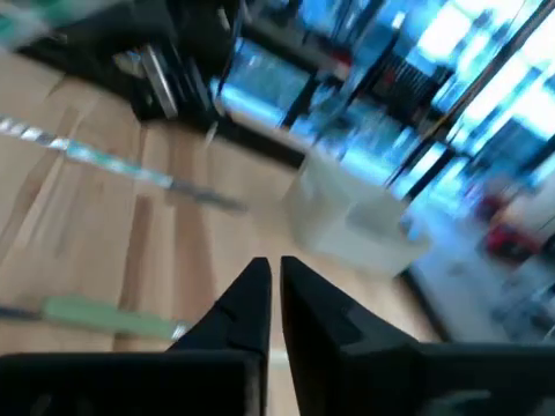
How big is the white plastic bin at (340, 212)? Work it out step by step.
Actual size ≈ 19.8 cm
Edges: (290, 189), (418, 257)
Size in pixels = sqrt((418 - 290)^2 + (257 - 189)^2) = 145 px
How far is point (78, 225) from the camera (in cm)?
33.4
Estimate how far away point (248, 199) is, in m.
0.521
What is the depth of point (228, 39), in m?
0.525
